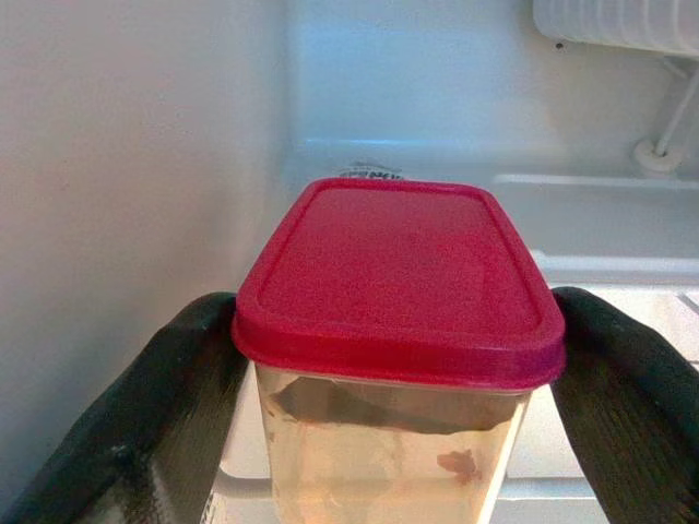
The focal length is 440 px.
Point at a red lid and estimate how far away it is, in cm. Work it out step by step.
Position in the image: (382, 281)
Edge pixels: (251, 270), (549, 292)
Span in pixels = sqrt((549 - 251)^2 + (292 - 270)^2) = 299 px
Physical span ≈ 5.9 cm
Depth = focal length * physical span / span in pixels = 440 * 5.9 / 299 = 8.7 cm
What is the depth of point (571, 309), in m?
0.08
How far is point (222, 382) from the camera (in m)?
0.08
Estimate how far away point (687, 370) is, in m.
0.07
